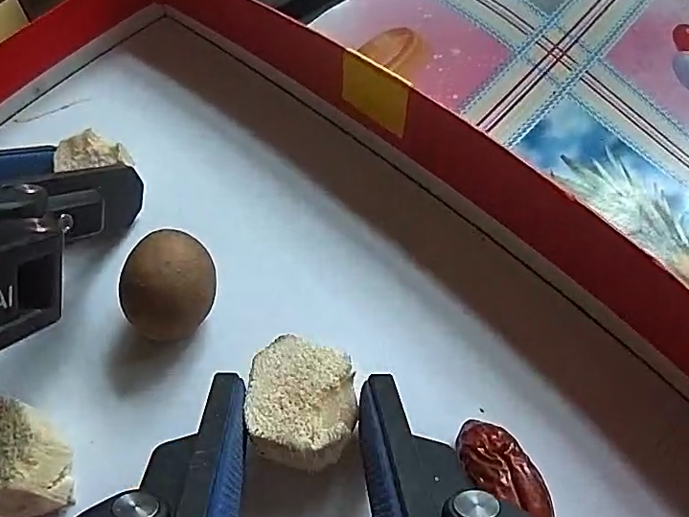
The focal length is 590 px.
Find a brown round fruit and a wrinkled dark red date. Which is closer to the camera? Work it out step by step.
Brown round fruit: pixel (169, 271), depth ≈ 13.4 cm
Wrinkled dark red date: pixel (493, 458), depth ≈ 10.7 cm
Depths: 10.7 < 13.4
Closer: wrinkled dark red date
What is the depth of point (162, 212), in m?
0.172
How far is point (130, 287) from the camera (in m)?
0.135
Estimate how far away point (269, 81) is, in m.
0.199
